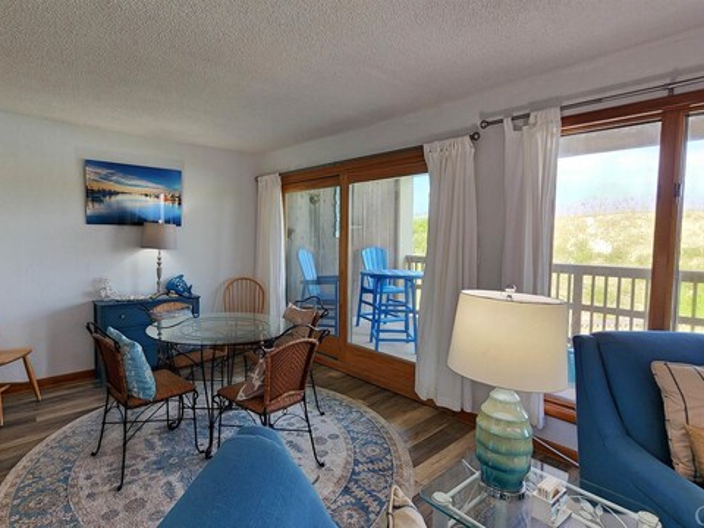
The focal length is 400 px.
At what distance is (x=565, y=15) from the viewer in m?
1.98

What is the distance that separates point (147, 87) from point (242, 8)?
1.22 meters

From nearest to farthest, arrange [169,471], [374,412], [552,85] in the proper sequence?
[169,471] < [552,85] < [374,412]

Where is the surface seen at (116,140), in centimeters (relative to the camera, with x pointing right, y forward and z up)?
(-230, 364, 121)

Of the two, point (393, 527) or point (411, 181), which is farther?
point (411, 181)

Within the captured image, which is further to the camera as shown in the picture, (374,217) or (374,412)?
(374,217)

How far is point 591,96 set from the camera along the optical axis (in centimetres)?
255

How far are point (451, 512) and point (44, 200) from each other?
386cm

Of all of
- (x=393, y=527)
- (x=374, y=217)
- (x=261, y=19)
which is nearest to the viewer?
(x=393, y=527)

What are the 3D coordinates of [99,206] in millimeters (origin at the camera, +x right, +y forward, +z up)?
(-2423, 3543, 554)

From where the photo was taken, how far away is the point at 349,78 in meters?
2.59

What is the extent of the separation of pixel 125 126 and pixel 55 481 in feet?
9.52

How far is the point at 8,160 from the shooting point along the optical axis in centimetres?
305

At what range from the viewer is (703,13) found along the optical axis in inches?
80.7

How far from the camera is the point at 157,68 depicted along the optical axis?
229 cm

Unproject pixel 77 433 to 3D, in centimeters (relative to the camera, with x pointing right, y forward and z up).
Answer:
(-188, 252, -116)

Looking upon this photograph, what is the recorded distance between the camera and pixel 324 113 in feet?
10.8

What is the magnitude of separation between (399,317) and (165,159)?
2895 mm

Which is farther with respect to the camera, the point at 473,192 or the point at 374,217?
the point at 374,217

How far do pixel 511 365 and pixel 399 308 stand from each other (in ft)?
7.69

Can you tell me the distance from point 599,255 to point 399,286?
156cm

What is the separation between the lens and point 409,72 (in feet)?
8.36

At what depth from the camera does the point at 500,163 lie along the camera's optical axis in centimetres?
292
